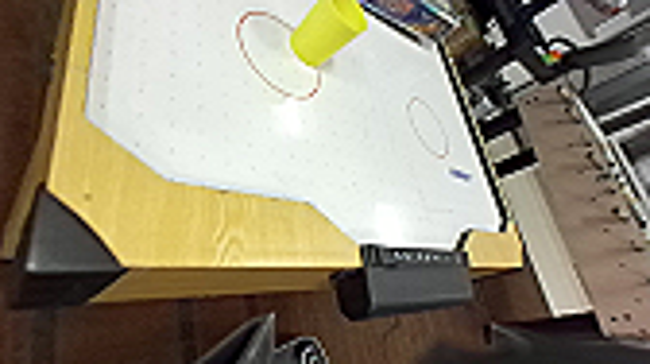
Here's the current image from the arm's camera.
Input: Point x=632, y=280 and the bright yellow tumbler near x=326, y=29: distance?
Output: 1879 mm
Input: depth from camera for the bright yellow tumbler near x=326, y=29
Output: 428 mm
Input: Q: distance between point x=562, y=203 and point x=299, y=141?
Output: 1942 mm
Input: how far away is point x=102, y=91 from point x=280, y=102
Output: 183 mm
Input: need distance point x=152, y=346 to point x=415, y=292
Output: 802 mm
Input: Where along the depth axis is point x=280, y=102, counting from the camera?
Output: 409 mm
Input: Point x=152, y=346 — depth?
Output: 903 mm
